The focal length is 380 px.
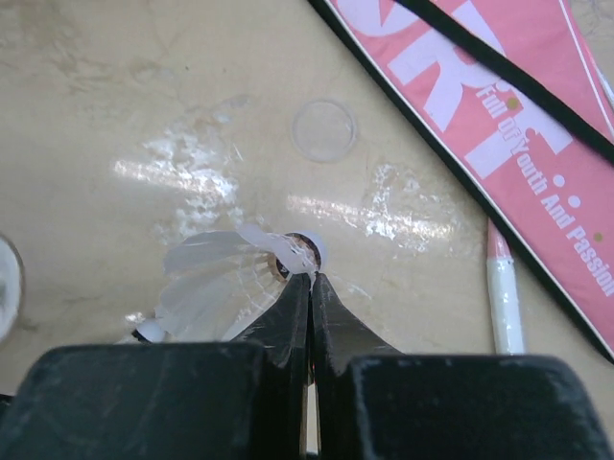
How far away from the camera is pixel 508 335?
0.352 metres

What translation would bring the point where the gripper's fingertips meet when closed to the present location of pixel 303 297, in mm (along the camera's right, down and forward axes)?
(-2, 0, -37)

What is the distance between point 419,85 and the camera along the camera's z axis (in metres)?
0.359

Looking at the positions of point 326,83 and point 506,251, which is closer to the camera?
point 506,251

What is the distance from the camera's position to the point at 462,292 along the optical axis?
37.4 centimetres

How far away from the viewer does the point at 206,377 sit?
1.27 inches

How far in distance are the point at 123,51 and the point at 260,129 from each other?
166mm

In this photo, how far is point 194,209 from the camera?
1.237 feet

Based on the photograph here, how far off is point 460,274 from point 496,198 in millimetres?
81

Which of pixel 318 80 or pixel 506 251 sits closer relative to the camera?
pixel 506 251

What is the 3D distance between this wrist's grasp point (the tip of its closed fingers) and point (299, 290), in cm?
3.1

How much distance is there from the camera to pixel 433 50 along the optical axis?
0.358 meters

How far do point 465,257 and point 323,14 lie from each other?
11.19 inches

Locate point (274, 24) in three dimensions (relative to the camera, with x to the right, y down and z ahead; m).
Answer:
(-0.041, -0.220, 0.389)

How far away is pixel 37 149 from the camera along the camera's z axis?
38.0cm

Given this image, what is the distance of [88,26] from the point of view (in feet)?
1.273

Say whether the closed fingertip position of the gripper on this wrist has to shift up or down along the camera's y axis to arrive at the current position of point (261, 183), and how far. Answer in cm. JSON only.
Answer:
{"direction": "up", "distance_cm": 7.0}

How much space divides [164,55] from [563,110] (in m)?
0.400

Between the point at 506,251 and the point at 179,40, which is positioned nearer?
the point at 506,251

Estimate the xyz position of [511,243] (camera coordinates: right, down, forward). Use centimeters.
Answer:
(18.9, 0.8, 35.9)

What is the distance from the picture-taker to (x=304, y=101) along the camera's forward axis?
38.5 centimetres

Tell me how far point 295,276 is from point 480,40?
1.112 ft

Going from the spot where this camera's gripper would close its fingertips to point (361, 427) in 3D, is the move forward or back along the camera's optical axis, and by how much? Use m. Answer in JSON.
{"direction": "back", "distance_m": 0.117}

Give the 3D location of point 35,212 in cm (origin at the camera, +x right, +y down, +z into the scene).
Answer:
(-28.2, -2.4, 37.6)

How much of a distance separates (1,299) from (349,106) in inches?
15.66
